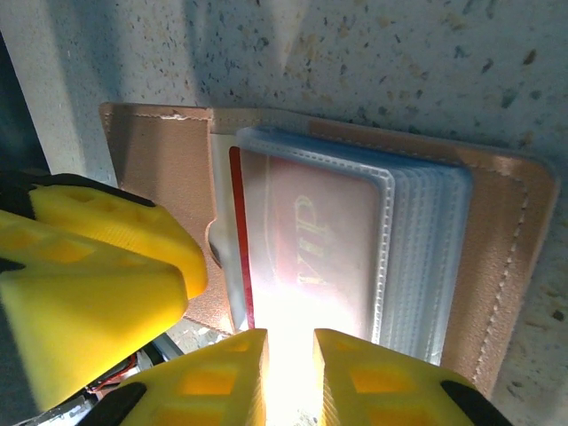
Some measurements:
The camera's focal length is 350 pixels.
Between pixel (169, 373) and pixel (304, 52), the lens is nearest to pixel (169, 373).
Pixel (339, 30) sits 0.084 m from the camera.
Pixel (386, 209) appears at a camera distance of 0.071 m.
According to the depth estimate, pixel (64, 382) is 0.079 m from the camera.
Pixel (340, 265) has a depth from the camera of 0.085 m.
